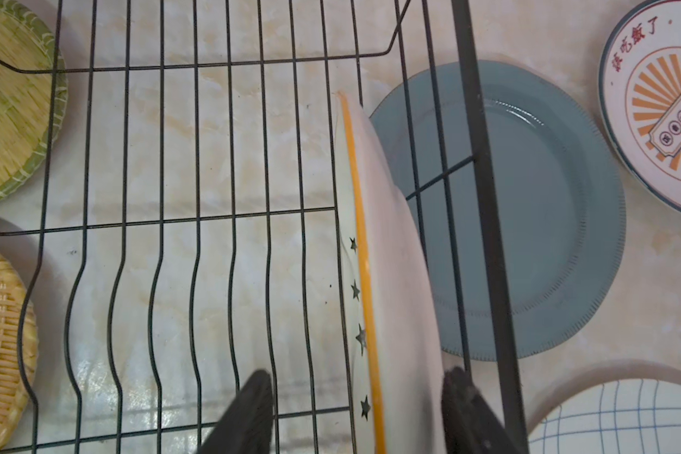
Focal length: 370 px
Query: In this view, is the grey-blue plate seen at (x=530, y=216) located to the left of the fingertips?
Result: no
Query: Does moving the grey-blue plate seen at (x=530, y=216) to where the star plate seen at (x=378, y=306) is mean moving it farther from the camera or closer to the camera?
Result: closer
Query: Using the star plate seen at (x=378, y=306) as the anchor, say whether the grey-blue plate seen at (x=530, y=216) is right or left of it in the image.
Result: right
